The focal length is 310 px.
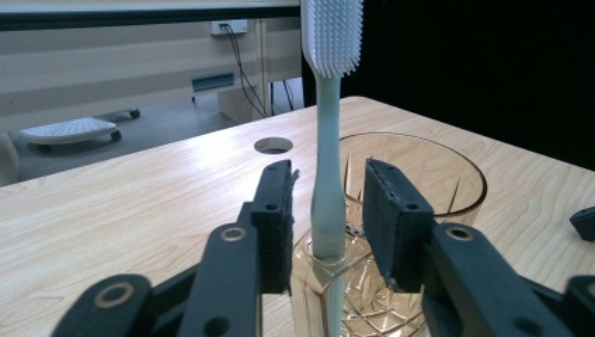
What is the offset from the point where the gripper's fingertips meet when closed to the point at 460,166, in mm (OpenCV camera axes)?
(74, -9, 42)

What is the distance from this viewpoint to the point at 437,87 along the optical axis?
3.866ft

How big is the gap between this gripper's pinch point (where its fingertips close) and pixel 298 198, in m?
0.179

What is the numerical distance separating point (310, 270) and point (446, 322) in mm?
41

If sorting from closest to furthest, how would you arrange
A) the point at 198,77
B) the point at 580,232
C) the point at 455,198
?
the point at 455,198 < the point at 580,232 < the point at 198,77

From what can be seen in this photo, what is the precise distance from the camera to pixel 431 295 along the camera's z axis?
72 millimetres

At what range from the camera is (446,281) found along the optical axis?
6.3cm

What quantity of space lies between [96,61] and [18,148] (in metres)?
0.953

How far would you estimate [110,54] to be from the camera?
1.174 metres

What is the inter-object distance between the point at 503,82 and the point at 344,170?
1.053 m

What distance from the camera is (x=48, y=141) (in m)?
1.563

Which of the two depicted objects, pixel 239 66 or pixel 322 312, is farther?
pixel 239 66

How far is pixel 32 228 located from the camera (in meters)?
0.252

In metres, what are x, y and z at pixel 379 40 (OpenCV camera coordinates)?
(0.369, -0.581, 1.370)

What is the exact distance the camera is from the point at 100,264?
22.0 cm

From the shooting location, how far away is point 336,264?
0.095m

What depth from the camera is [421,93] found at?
124.6cm

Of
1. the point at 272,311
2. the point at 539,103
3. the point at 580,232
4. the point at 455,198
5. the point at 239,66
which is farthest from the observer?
the point at 239,66

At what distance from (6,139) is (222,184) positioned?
177.7 centimetres

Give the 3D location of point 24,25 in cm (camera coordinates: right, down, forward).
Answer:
(-71.6, -37.4, 79.5)

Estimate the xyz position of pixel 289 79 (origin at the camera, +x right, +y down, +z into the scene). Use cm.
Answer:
(-4.6, -50.9, 173.8)

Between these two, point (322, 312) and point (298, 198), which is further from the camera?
point (298, 198)

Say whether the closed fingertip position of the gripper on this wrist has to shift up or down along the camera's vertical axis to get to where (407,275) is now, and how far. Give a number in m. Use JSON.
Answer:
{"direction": "down", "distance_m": 0.020}

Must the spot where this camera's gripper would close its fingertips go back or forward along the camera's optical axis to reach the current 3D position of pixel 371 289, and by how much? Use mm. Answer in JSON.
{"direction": "forward", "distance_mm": 27}

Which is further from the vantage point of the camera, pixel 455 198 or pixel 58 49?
pixel 58 49

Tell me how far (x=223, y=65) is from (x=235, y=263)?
1.544 m

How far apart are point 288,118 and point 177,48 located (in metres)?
1.078
